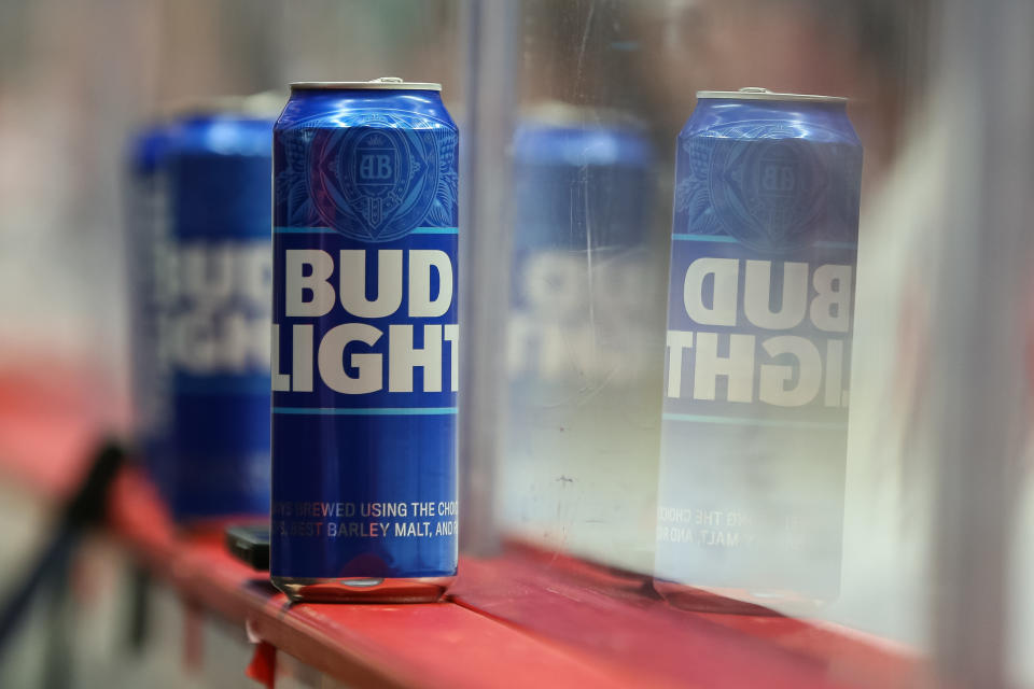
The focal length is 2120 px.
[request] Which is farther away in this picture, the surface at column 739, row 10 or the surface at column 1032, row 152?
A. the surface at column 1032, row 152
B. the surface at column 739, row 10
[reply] B
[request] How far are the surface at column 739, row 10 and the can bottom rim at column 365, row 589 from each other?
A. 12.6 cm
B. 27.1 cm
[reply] B
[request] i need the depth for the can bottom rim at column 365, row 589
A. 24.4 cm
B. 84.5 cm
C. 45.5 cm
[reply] B
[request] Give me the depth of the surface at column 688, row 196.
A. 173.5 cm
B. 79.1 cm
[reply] B
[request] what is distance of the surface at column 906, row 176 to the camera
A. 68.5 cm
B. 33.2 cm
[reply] A
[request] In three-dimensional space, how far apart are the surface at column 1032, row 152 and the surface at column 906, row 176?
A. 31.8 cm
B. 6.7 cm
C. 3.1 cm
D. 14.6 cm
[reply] B
